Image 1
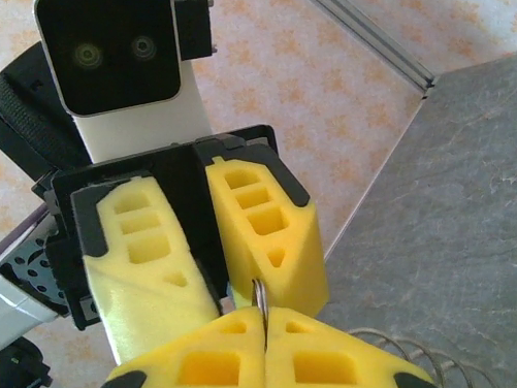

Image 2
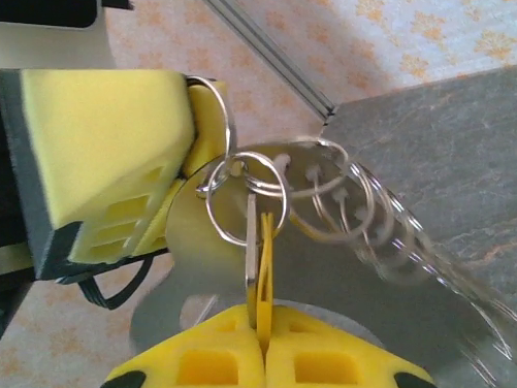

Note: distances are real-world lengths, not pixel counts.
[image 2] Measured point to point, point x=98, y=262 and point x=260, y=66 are 0.80 metres apart.
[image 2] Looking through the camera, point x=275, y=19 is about 0.77 metres away.
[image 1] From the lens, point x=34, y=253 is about 0.25 metres away.
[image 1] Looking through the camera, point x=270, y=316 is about 0.09 metres away.
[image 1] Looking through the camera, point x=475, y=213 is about 0.50 metres away.
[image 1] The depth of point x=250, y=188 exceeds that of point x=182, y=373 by 0.06 metres.
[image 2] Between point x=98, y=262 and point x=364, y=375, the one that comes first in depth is point x=364, y=375.
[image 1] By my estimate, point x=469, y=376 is 0.39 metres from the camera.
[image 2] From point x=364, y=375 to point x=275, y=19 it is 0.79 metres.
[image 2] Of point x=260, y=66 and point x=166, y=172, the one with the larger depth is point x=260, y=66.
